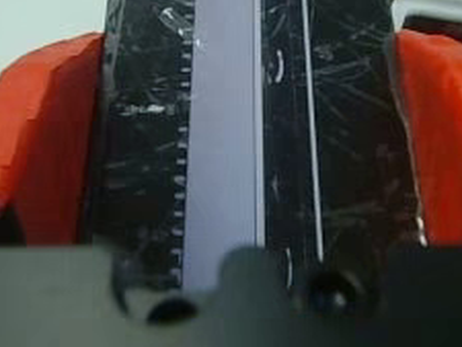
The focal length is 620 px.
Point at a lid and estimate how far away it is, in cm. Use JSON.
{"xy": [249, 68], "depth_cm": 11.5}
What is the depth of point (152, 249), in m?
0.10
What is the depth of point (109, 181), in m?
0.10
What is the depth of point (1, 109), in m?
0.09
